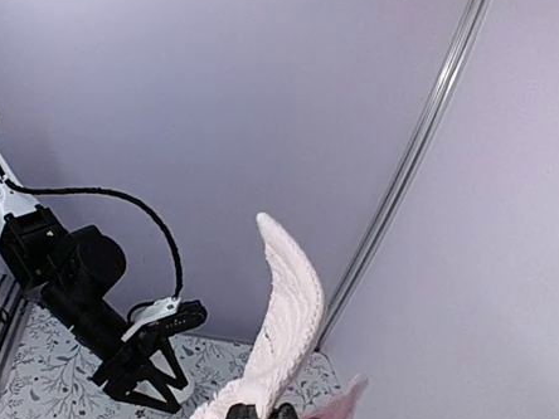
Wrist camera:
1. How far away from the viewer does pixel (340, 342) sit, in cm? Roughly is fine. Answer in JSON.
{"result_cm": 99}
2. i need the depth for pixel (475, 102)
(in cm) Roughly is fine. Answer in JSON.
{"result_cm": 75}
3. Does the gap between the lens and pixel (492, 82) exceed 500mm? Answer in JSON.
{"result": true}
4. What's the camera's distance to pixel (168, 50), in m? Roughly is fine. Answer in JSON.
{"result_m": 0.69}
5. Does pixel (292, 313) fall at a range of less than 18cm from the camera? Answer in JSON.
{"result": true}
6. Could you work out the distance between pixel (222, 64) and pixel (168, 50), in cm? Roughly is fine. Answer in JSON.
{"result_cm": 10}
